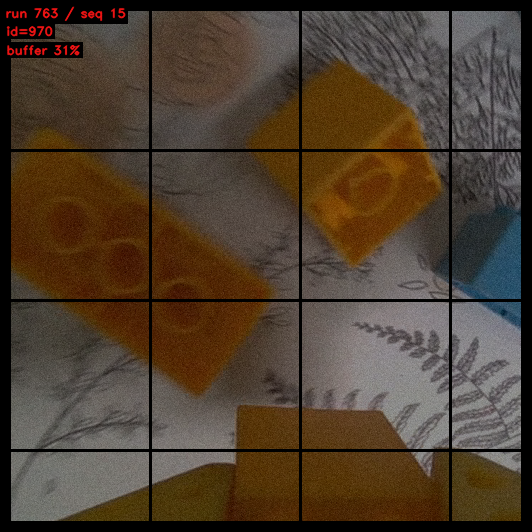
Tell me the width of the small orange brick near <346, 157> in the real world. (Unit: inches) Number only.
1.3

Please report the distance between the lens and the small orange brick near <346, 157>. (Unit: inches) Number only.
4.7

